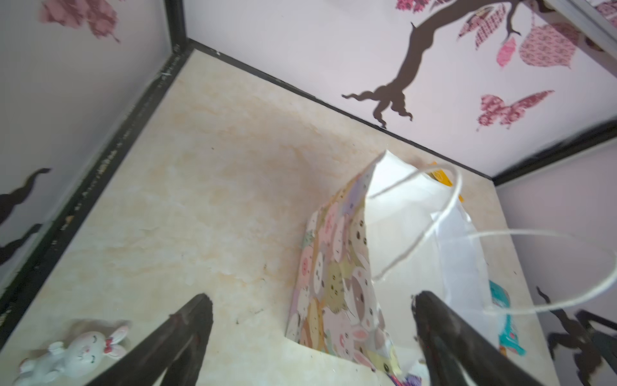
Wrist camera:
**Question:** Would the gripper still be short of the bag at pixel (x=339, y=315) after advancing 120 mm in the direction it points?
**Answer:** no

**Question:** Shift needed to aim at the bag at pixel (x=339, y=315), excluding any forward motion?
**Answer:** right: 30 mm; down: 126 mm

